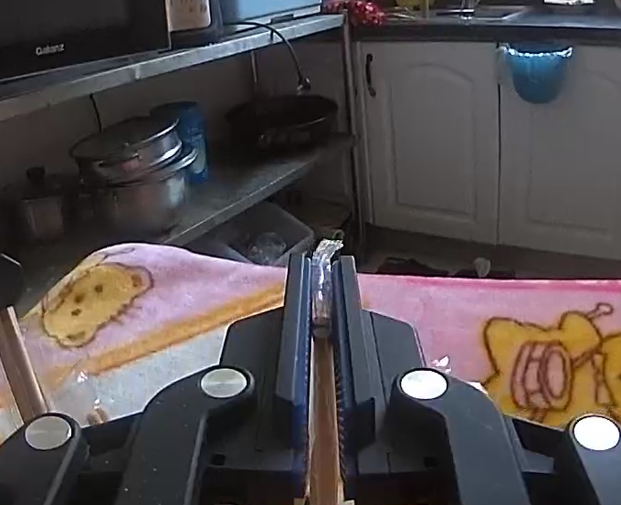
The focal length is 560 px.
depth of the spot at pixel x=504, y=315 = 532 millimeters
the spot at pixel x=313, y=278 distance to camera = 118 millimeters
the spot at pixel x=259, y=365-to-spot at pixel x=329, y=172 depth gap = 1612 millimeters
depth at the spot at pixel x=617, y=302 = 514 millimeters
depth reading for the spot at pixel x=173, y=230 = 1104 millimeters
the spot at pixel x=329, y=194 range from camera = 1740 millimeters
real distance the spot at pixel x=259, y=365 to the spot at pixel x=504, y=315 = 484 millimeters
